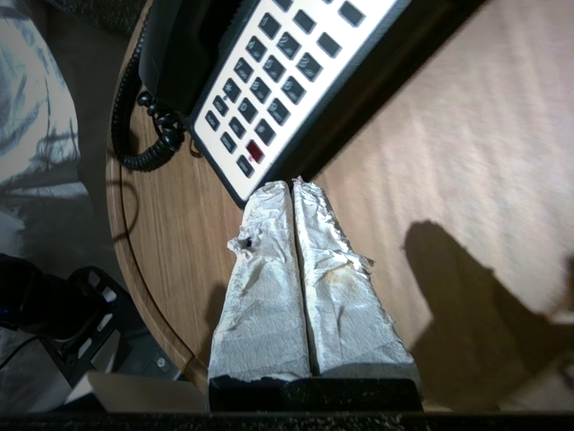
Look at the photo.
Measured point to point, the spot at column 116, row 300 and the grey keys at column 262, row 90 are 50 cm apart.
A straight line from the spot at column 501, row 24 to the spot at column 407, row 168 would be 8 cm long.
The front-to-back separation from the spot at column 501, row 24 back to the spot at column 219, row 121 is 6 cm.
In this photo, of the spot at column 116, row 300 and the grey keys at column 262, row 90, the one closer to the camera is the grey keys at column 262, row 90.
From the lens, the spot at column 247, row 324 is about 8 cm away.
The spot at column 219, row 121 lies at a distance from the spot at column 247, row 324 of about 21 cm.
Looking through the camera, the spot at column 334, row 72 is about 20 cm away.
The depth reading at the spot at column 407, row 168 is 22 cm.
